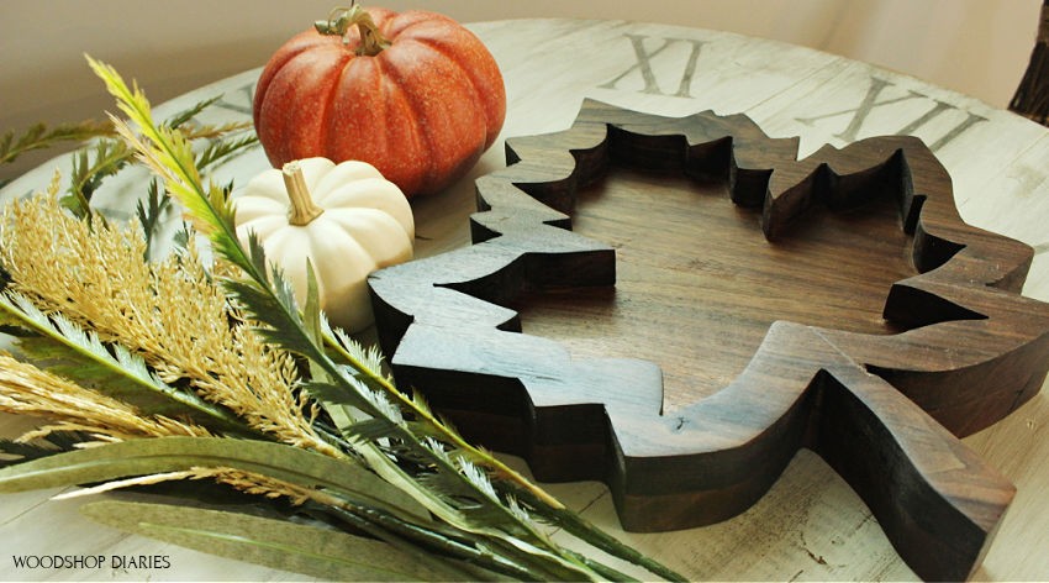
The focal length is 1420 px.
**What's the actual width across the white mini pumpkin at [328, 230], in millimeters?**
78 millimeters

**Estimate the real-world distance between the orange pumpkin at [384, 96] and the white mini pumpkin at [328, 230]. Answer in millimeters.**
98 millimeters

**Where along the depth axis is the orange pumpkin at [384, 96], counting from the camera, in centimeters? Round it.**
75 centimeters

